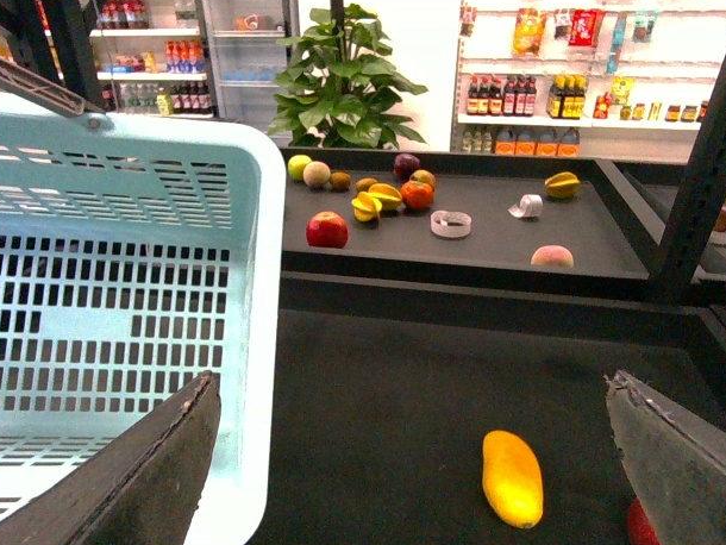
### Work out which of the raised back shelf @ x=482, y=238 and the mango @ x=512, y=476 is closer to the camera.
the mango

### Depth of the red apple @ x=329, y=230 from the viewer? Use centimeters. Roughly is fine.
approximately 104 centimeters

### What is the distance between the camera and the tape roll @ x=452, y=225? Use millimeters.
approximately 1149 millimeters

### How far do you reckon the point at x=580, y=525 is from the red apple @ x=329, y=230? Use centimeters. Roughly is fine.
approximately 72 centimeters

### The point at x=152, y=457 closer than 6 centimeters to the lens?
no

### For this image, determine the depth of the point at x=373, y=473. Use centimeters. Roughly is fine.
approximately 58 centimeters

